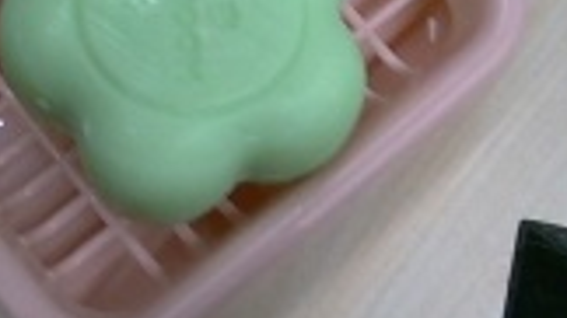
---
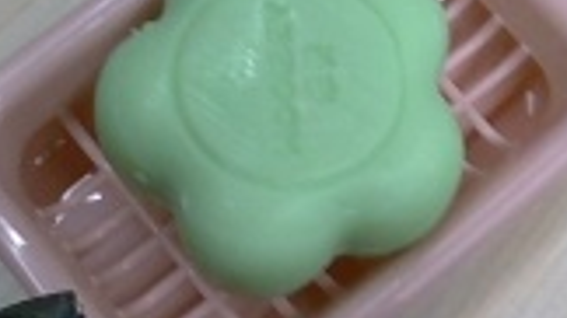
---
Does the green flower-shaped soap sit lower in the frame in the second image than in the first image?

yes

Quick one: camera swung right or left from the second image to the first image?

right

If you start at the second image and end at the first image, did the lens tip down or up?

down

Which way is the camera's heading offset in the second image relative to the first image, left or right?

left

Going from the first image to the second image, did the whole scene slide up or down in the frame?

down

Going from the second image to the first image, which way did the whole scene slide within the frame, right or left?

left

